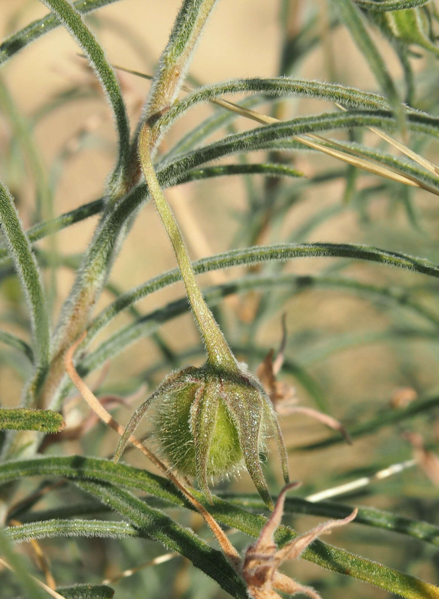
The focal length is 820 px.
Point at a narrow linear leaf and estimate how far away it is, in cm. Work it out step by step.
Location: (275, 93)
Edges: (157, 121), (412, 109)
Apparent span = √((412 - 157)² + (121 - 109)²) = 255 px
Physical span ≈ 2.1 cm
Depth = focal length · physical span / apparent span = 820 · 2.1 / 255 = 6.8 cm
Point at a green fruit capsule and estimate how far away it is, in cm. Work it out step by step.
Location: (211, 424)
Edges: (139, 406), (284, 447)
Apparent span = √((284 - 139)² + (447 - 406)²) = 151 px
Physical span ≈ 1.2 cm
Depth = focal length · physical span / apparent span = 820 · 1.2 / 151 = 6.5 cm
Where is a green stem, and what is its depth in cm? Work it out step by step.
Location: (184, 262)
Edges: (141, 131), (225, 368)
Apparent span = √((225 - 141)² + (368 - 131)²) = 251 px
Physical span ≈ 2.0 cm
Depth = focal length · physical span / apparent span = 820 · 2.0 / 251 = 6.5 cm
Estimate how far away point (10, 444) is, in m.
0.078
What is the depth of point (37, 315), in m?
0.072
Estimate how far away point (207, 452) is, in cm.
6.4
